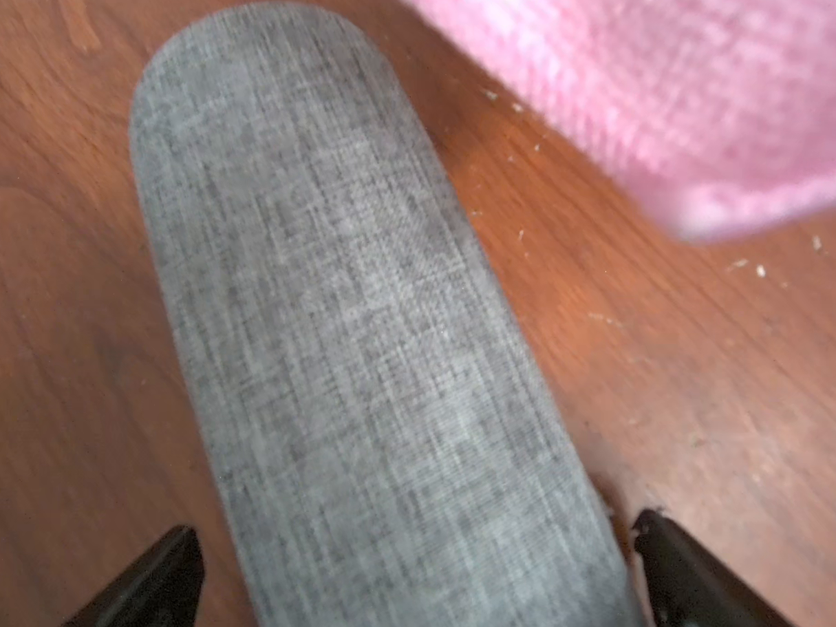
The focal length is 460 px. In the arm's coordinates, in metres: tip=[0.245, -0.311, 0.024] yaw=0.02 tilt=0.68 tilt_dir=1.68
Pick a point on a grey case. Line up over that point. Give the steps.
Grey case: at (346, 313)
Where the gripper would land: (427, 531)
Offset right in the image ≈ -0.013 m
Offset up in the image ≈ 0.039 m
Image right, in the arm's axes = (cos(yaw), sin(yaw)) = (cos(0.02), sin(0.02)) = (1.000, 0.020)
Image up, in the arm's axes = (-sin(yaw), cos(yaw)) = (-0.020, 1.000)
Move = offset right × image right + offset up × image up = -0.013 × (1.000, 0.020) + 0.039 × (-0.020, 1.000) = (-0.014, 0.039) m
Goal = tip + move = (0.245, -0.311) + (-0.014, 0.039) = (0.231, -0.272) m
Length of the move = √((-0.014)² + 0.039²) = 0.041 m
Already lined up (within 0.02 m)? 0.041 ≥ 0.02, so no
